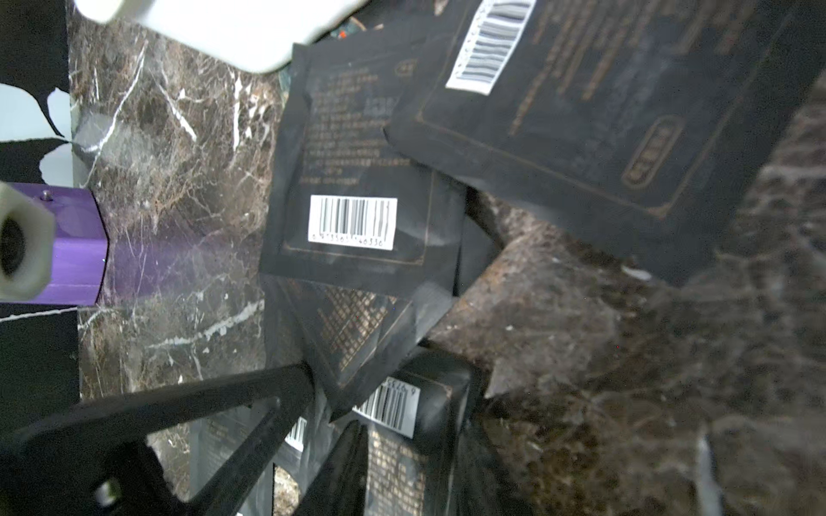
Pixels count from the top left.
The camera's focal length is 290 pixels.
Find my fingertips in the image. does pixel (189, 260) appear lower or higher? Higher
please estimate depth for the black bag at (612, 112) Approximately 0.065 m
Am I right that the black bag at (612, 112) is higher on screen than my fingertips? Yes
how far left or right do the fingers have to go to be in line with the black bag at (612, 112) Right: 0.045 m
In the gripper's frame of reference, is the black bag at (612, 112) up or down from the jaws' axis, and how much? Up: 0.087 m
